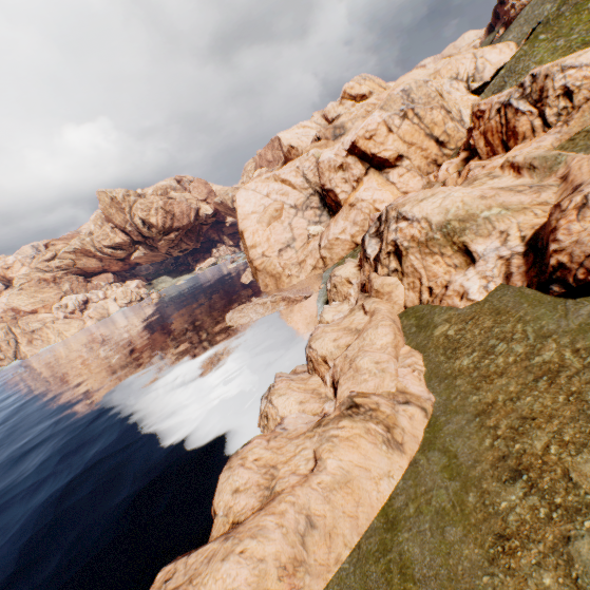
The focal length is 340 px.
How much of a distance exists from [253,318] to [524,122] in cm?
4156

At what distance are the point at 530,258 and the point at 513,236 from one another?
87.1 inches

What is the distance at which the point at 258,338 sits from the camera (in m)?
41.0

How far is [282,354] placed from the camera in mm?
33646

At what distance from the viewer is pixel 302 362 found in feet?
99.3

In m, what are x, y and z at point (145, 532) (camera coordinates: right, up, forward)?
(-8.28, -13.17, 19.81)

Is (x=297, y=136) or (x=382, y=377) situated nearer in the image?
(x=382, y=377)

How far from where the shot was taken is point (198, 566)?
10.6 m

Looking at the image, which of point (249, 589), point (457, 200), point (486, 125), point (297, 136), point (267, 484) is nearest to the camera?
point (249, 589)

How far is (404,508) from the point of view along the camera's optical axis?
12649 mm

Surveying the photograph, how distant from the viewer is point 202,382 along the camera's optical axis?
35.9 m

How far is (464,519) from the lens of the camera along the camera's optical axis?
35.8 feet

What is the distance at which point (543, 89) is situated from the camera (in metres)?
35.6

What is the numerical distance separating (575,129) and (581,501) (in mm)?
36078

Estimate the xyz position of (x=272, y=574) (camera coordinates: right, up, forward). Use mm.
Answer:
(-566, -7488, 9425)

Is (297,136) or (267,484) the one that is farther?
(297,136)

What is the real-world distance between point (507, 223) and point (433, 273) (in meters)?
5.54

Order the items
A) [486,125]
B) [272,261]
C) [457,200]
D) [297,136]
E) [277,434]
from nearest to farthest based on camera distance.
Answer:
[277,434], [457,200], [486,125], [272,261], [297,136]

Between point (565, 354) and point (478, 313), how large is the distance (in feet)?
18.8

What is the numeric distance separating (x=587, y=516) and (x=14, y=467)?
47.6 meters

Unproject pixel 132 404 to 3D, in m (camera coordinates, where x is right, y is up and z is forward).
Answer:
(-17.82, -12.02, 38.76)

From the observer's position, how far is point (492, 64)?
66.1 m

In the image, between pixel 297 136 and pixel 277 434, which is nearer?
pixel 277 434
